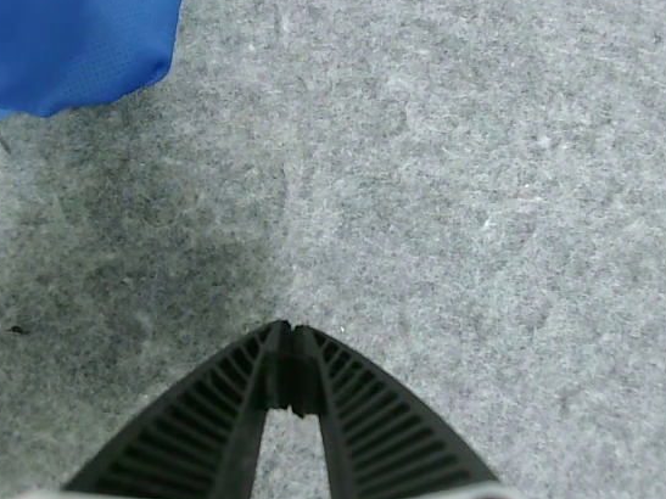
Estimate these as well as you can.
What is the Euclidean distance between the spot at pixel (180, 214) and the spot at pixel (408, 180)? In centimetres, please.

around 7.7 centimetres

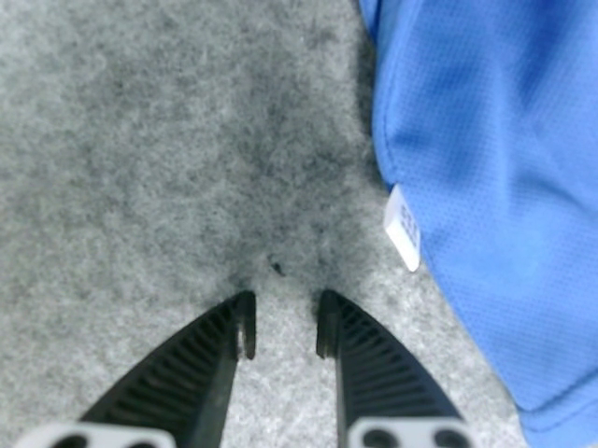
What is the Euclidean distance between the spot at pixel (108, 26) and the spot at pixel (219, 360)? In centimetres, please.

around 8.8 centimetres

